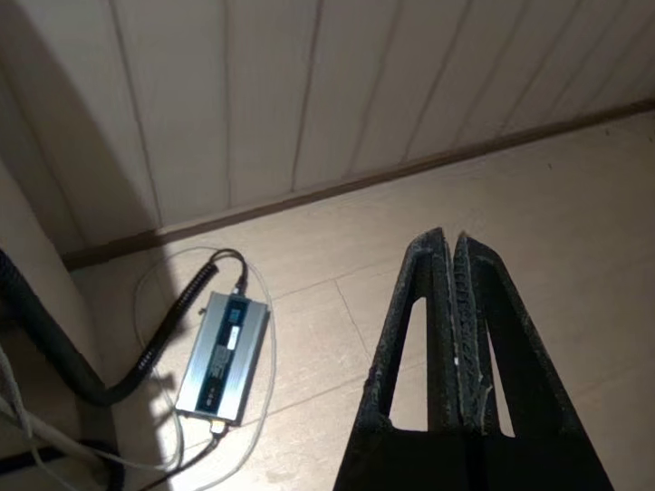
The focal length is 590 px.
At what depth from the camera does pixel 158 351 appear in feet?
3.341

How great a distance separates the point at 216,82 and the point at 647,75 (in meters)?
0.977

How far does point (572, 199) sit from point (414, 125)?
0.547m

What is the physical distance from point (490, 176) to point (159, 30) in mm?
850

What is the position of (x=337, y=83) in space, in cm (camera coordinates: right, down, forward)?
(1.8, -23.0, 85.3)

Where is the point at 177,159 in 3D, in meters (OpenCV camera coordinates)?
(-0.203, -0.118, 0.853)

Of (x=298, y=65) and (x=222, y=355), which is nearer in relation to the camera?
(x=298, y=65)

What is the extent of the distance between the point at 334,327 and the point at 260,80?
1.665 ft

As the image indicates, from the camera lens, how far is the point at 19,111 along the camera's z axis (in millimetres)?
688

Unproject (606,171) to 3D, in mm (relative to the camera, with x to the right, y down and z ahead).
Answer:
(695, -186, 1394)

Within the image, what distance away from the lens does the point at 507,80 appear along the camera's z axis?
1028 mm

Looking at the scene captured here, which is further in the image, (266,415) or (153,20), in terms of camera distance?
(266,415)

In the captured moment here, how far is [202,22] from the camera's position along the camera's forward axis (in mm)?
686

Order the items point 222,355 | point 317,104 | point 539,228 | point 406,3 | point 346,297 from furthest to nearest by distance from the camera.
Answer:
1. point 539,228
2. point 346,297
3. point 222,355
4. point 317,104
5. point 406,3

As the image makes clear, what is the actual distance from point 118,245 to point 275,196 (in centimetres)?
26.4

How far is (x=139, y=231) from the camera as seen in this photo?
968mm

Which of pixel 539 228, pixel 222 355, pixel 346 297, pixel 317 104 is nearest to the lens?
pixel 317 104

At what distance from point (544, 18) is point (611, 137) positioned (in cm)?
63.9

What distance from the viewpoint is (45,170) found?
77.2 centimetres

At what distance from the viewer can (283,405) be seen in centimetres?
104.4

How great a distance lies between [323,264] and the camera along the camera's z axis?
1158 mm

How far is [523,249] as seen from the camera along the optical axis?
4.153ft
